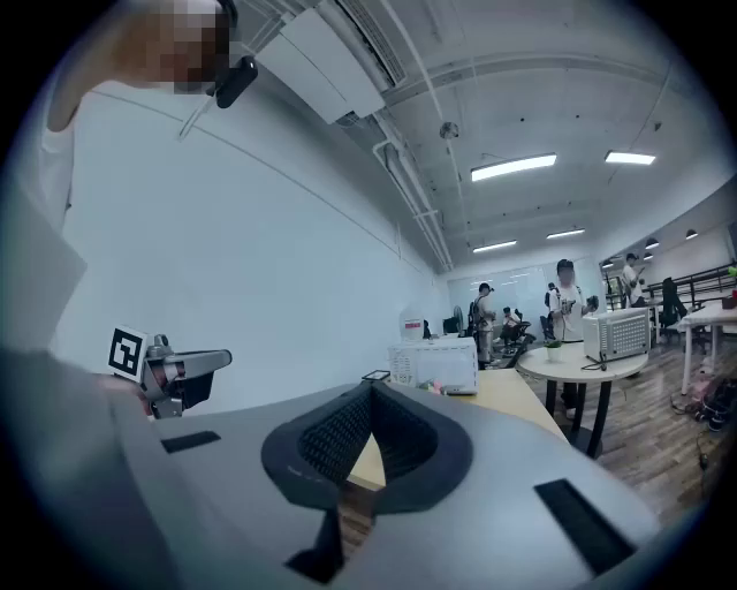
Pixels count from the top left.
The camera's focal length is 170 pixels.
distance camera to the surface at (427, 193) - 2.47 metres.
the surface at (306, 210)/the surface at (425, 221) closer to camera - The surface at (306, 210).
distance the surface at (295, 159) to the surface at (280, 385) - 1.51 metres.
